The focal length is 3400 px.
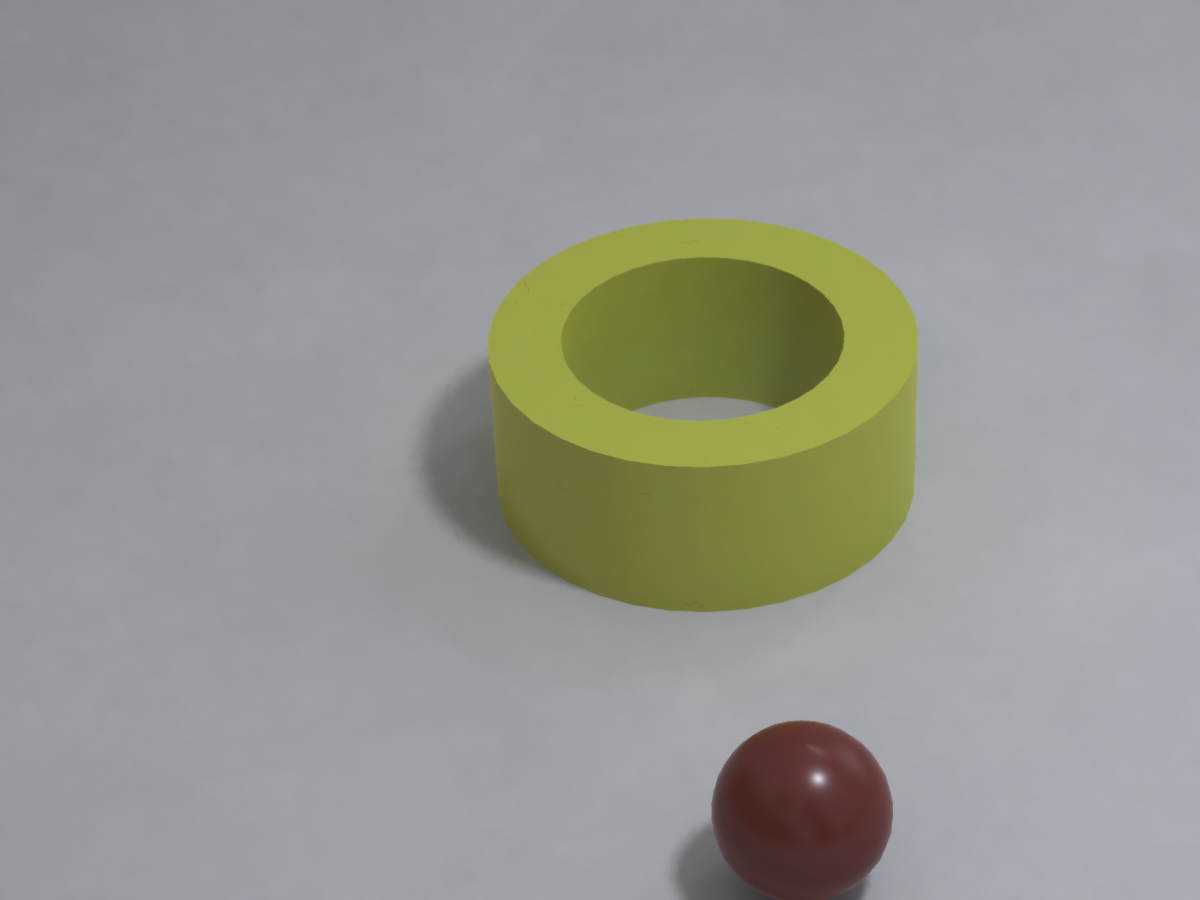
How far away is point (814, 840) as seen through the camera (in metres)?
0.78

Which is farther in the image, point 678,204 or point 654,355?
point 678,204

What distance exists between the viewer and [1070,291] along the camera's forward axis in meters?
1.00

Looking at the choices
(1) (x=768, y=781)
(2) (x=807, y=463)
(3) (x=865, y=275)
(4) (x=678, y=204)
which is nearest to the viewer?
(1) (x=768, y=781)

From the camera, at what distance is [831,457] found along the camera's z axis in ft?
2.87

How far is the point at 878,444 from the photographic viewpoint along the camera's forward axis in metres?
0.89

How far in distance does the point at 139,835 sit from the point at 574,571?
141 mm

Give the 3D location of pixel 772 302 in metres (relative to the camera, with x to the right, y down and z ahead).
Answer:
(0.048, -0.041, 0.943)

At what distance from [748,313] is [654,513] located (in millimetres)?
95

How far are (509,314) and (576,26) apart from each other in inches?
9.56

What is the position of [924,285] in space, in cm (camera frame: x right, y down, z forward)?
(9.7, -4.9, 101.0)

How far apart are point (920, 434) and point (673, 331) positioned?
0.07 m

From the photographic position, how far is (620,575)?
0.89 m

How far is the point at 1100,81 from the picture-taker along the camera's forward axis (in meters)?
1.10

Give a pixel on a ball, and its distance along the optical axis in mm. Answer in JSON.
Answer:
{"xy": [802, 811], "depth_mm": 779}

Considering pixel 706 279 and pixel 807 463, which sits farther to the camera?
pixel 706 279

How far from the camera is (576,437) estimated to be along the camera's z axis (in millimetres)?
876

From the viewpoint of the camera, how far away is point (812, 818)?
77.9 cm
